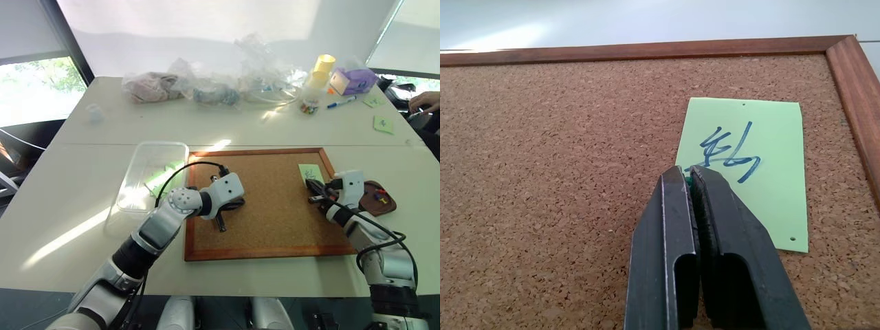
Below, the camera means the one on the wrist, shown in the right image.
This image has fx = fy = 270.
Find the depth of pixel (649, 128). Tell me briefly. Its depth is about 13.4 cm.
what's the real distance the green note at (753, 168) to pixel (813, 39)
Tell me briefly. Best guess: 10.9 cm.
Estimate the distance that separates pixel (461, 205) and pixel (603, 117). Tell me briefly. Somewhere around 7.7 cm.
Given the green note at (753, 168) and pixel (713, 90), return the one closer to the camera. Tell me briefly. The green note at (753, 168) is the nearer one.
At what distance from the camera does pixel (813, 39) appear? Tell me briefly. Somewhere near 16.1 cm.
Which would the camera see as farther away: pixel (603, 117) or pixel (823, 280)? Tell me briefly. Looks like pixel (603, 117).
